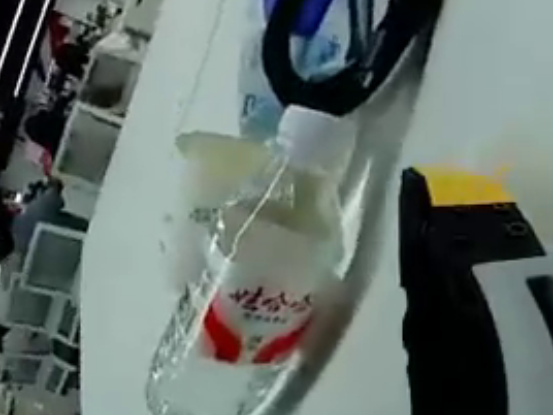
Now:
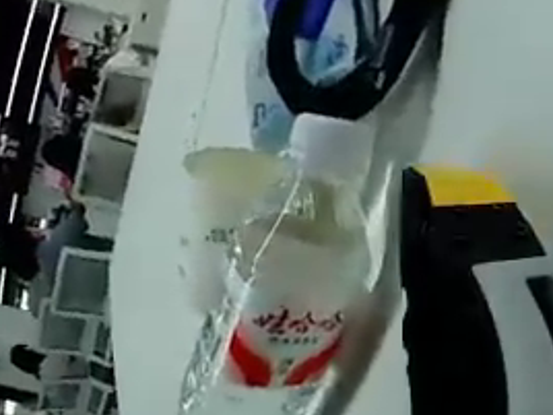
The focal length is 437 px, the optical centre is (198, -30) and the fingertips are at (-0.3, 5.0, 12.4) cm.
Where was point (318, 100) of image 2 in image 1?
[308, 94]
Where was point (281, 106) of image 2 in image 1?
[272, 98]
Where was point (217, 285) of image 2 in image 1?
[197, 260]
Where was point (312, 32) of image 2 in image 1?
[308, 30]
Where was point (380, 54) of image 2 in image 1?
[370, 56]
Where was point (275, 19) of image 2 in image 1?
[273, 15]
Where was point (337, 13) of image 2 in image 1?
[333, 14]
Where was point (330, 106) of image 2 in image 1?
[319, 101]
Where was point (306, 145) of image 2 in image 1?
[294, 135]
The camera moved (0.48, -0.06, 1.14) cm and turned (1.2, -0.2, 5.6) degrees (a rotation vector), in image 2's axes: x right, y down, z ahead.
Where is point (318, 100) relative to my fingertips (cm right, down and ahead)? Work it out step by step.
Match in image 1: (308, 94)
Lens distortion: small
With the camera's turn undone = (308, 94) rotated by (-1.2, 0.2, -5.6) degrees = (322, 93)
Disparity in y = 93 − 100 = -7 px, too small to triangulate
Depth ≈ 19.6 cm
Right of the camera ≈ 5.7 cm
Down from the camera ≈ 6.2 cm
From the fingertips = (right, down, depth) − fingertips = (5.7, 6.2, 19.6) − (-0.3, 5.0, 12.4) = (6.0, 1.2, 7.2) cm
Between the fingers? no
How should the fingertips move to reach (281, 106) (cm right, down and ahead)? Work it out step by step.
Match in image 1: (272, 98)
Lens distortion: small
With the camera's turn undone = (272, 98) rotated by (-1.2, 0.2, -5.6) degrees = (287, 100)
Disparity in x = 287 − 281 = 6 px, too small to triangulate
Depth ≈ 24.0 cm
Right of the camera ≈ 4.8 cm
Down from the camera ≈ 7.8 cm
From the fingertips = (right, down, depth) − fingertips = (4.8, 7.8, 24.0) − (-0.3, 5.0, 12.4) = (5.1, 2.8, 11.6) cm
Between the fingers? no
